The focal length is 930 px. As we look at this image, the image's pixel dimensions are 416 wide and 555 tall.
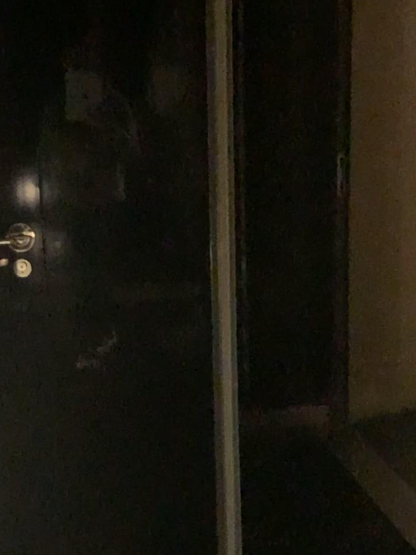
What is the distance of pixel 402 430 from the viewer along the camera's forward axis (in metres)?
2.60

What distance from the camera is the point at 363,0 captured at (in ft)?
7.67

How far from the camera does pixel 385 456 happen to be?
262cm

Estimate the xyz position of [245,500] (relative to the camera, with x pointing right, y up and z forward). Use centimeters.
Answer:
(11, -62, 264)

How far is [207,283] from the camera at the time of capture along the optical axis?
2.33 m

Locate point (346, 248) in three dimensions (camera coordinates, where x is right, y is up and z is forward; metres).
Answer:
(0.36, 0.08, 2.48)

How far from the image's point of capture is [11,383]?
8.34ft

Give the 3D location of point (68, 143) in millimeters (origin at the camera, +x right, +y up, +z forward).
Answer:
(-363, 347, 2380)

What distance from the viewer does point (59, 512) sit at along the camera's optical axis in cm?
266

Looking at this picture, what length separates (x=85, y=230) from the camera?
2454 mm

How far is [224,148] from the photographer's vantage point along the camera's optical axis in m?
2.25

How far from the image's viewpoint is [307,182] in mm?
2430
